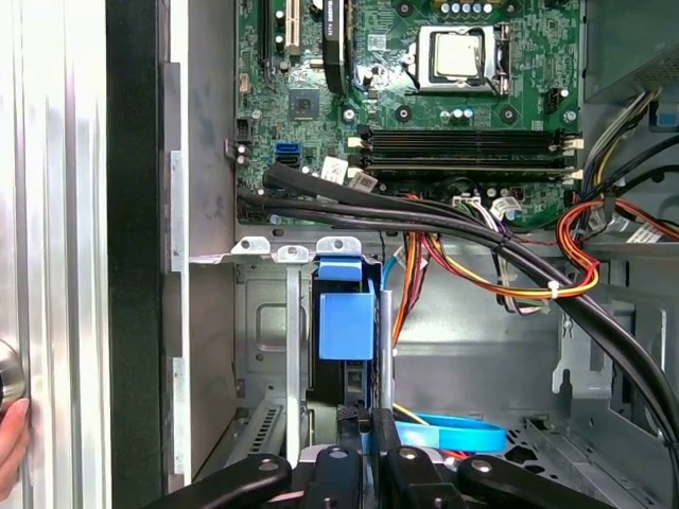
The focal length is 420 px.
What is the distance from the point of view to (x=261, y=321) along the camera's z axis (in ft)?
1.046

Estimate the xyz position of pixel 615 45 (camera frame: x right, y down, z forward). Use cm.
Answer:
(18.0, -14.1, 27.1)

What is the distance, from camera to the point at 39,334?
1.071 feet

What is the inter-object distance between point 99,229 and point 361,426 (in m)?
0.272

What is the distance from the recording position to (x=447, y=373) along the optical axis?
32.0 centimetres

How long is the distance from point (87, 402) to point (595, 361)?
369 mm

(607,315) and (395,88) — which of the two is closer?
(607,315)

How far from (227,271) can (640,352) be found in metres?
0.249

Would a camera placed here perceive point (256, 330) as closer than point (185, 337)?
No

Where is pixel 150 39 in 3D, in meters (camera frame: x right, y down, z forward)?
(-0.066, -0.077, 0.145)

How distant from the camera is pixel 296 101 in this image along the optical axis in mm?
300

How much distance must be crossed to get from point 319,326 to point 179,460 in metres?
0.073

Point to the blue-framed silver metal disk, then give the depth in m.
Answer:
(346, 319), 0.163 m

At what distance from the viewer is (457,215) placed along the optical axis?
0.242 m

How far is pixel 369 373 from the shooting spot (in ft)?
0.565

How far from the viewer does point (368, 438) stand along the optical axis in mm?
145

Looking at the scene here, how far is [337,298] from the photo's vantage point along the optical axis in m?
0.163

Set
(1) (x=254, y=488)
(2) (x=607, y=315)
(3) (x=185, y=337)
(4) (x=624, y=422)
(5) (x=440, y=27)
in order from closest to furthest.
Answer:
(1) (x=254, y=488) < (3) (x=185, y=337) < (2) (x=607, y=315) < (4) (x=624, y=422) < (5) (x=440, y=27)
